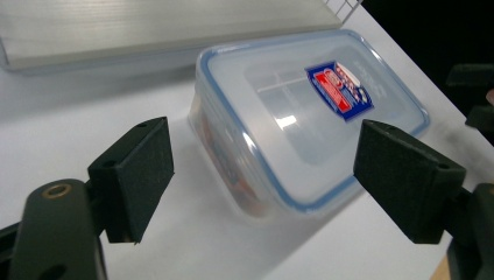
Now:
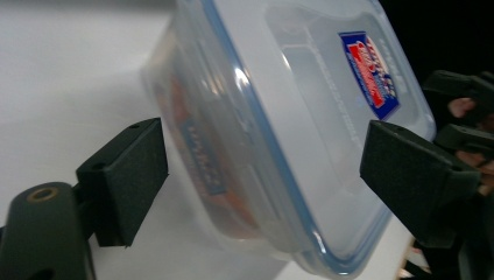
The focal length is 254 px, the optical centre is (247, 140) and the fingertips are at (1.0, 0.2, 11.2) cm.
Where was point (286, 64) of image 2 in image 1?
[260, 100]
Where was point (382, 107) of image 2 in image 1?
[350, 111]
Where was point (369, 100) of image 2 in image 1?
[334, 108]
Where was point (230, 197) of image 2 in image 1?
[241, 182]
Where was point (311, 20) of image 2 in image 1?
[280, 67]
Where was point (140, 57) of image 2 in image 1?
[187, 109]
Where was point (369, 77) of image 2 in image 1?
[336, 92]
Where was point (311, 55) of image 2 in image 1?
[280, 90]
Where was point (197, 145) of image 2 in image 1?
[220, 154]
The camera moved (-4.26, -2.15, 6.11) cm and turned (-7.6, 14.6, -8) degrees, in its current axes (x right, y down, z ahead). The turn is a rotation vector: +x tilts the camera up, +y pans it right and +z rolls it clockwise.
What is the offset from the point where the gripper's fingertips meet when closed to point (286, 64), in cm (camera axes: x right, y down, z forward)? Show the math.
Same point in image 1: (260, 100)
Lens distortion: small
Corrected for the turn = (260, 100) rotated by (7.6, -14.6, 8) degrees = (202, 61)
Parallax in x = 202 - 286 = -84 px
Pixels from centre = 202 - 247 = -45 px
Depth = (focal length · move right - pixels from centre · move ahead) / parallax = (254 · (-4.26) - (-45) · 6.11) / (-84) = (-1082.04 - (-274.95)) / (-84) = -807.09 / (-84) = 9.6 cm
Right of the camera = (x - centre x) · depth / focal length = (286 - 247) · 9.6 / 254 = 1.5 cm
Down from the camera = (y - centre y) · depth / focal length = (64 - 140) · 9.6 / 254 = -2.9 cm
Offset = (right, down, depth) - fingertips = (1.5, -2.9, 9.6) - (1.0, 0.2, 11.2) = (0.5, -3.1, -1.6) cm
Between the fingers? no
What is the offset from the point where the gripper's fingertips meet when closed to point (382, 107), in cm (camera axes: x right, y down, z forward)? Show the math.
Same point in image 1: (350, 111)
Lens distortion: small
Corrected for the turn = (350, 111) rotated by (7.6, -14.6, 8) degrees = (287, 89)
Parallax in x = 287 - 382 = -95 px
Pixels from centre = 287 - 247 = 40 px
Depth = (focal length · move right - pixels from centre · move ahead) / parallax = (254 · (-4.26) - 40 · 6.11) / (-95) = (-1082.04 - 244.4) / (-95) = -1326.44 / (-95) = 14.0 cm
Right of the camera = (x - centre x) · depth / focal length = (382 - 247) · 14.0 / 254 = 7.4 cm
Down from the camera = (y - centre y) · depth / focal length = (107 - 140) · 14.0 / 254 = -1.8 cm
Offset = (right, down, depth) - fingertips = (7.4, -1.8, 14.0) - (1.0, 0.2, 11.2) = (6.4, -2.0, 2.8) cm
Between the fingers? no
